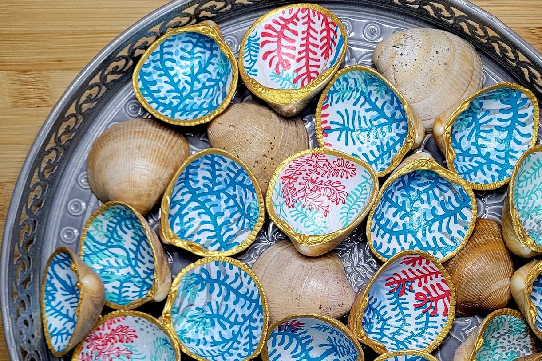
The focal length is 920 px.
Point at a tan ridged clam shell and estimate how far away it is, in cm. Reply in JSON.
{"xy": [429, 68], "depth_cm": 44.3}
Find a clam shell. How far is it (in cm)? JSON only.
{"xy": [69, 300], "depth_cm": 42.9}
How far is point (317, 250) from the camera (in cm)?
43.0
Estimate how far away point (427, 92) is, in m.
0.448
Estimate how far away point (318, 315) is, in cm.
42.2
